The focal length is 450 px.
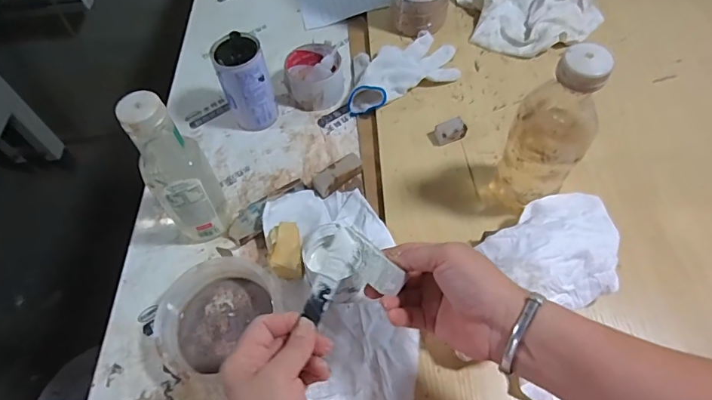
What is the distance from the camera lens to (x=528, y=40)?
65.9 cm

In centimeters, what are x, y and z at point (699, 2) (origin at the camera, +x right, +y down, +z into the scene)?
(52.6, -30.3, 69.8)

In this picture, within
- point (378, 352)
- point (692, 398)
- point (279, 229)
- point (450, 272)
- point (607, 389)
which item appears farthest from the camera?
point (279, 229)

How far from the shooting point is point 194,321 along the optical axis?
492 mm

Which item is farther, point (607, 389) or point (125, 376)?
point (125, 376)

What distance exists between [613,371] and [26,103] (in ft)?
5.773

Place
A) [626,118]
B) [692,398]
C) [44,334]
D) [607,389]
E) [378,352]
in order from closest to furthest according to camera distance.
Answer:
[692,398]
[607,389]
[378,352]
[626,118]
[44,334]

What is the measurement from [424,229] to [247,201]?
0.229 metres

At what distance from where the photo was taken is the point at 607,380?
0.900 feet

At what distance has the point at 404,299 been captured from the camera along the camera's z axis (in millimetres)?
388

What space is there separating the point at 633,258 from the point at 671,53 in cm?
35.7

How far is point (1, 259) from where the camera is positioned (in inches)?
56.09

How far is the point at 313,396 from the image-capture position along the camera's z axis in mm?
446

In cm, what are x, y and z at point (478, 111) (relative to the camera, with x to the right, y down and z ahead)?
(16.9, -12.3, 62.3)

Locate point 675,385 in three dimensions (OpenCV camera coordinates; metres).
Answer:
(0.177, 0.103, 0.254)

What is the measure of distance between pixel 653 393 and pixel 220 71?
20.73 inches

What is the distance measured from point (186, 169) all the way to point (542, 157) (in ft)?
1.160

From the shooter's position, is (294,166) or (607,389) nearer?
(607,389)

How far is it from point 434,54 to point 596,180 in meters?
0.286

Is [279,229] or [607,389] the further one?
[279,229]

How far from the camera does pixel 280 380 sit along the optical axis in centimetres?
31.1

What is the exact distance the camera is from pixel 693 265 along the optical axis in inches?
19.50

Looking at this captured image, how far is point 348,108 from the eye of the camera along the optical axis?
64.3 cm
